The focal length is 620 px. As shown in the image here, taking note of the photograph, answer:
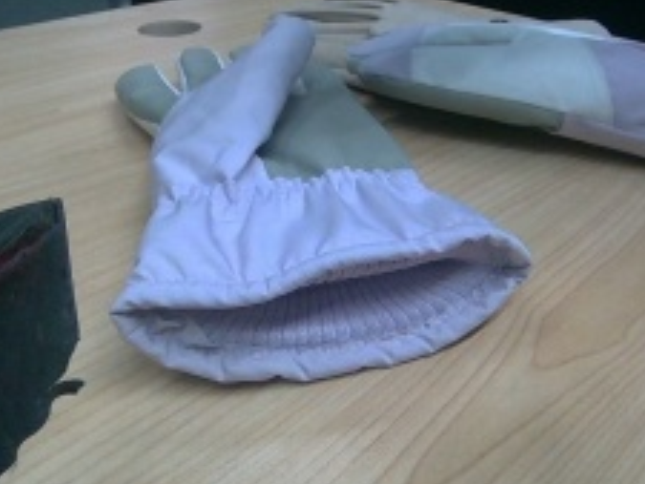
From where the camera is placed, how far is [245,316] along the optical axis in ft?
0.574

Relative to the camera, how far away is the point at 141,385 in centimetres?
17.6

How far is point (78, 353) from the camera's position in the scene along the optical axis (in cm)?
18.5

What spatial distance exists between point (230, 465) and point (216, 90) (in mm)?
152

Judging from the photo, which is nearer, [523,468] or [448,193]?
[523,468]

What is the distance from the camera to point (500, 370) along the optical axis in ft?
0.603

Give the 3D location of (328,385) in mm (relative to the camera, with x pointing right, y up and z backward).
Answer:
(1, -40, -178)

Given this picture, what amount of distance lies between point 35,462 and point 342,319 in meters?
0.087

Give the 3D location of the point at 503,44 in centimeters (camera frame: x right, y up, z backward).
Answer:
(8.8, 9.6, -29.9)

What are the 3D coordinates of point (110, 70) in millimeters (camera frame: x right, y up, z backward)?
(-139, 113, -399)

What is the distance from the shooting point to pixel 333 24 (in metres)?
0.458

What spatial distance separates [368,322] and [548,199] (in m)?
0.127

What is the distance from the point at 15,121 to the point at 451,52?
0.760ft

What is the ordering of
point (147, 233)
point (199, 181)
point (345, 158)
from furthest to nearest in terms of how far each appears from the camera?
point (345, 158) > point (199, 181) > point (147, 233)

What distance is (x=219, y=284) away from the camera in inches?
6.44

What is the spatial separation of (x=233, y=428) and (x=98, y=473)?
3.4 centimetres

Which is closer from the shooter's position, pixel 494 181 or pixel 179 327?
pixel 179 327

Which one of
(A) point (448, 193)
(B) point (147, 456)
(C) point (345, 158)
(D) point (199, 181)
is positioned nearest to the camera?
(B) point (147, 456)

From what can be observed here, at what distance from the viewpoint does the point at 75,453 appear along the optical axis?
15.7cm

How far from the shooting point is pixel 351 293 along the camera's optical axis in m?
0.187

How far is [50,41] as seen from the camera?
1.492 feet

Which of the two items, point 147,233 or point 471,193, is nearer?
point 147,233

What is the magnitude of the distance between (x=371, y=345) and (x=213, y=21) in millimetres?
402
